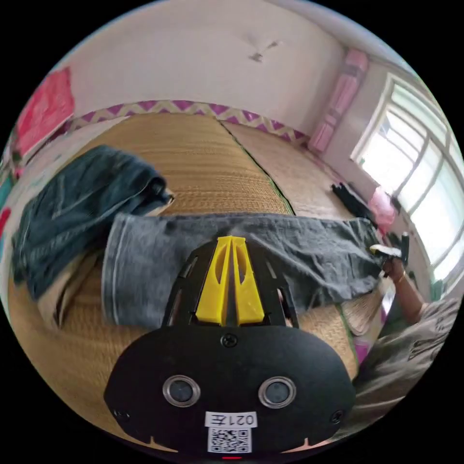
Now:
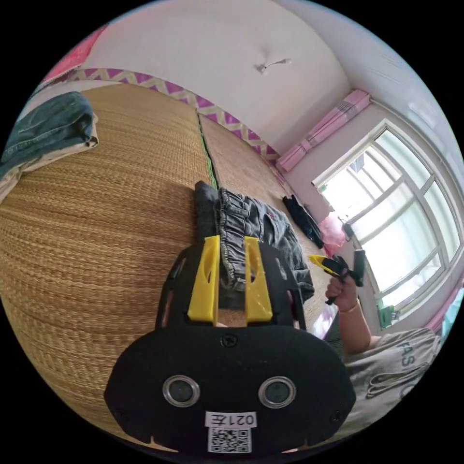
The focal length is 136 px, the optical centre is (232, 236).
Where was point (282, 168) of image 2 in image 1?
[316, 150]
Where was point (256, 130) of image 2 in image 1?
[279, 118]
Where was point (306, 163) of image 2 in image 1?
[337, 138]
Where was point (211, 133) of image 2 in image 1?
[245, 140]
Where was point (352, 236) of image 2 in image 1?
[400, 208]
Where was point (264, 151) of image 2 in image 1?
[293, 136]
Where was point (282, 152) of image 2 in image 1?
[310, 132]
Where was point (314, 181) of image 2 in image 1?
[351, 155]
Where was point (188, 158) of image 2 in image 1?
[253, 184]
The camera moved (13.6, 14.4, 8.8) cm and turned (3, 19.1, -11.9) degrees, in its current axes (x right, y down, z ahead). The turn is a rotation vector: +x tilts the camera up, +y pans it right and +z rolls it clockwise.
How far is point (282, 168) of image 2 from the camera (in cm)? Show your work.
In image 1: (316, 150)
Lens distortion: too large to triangulate
Depth by eye ≈ 284.4 cm
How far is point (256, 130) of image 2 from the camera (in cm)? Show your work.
In image 1: (279, 118)
Lens distortion: too large to triangulate
Depth by eye ≈ 221.8 cm
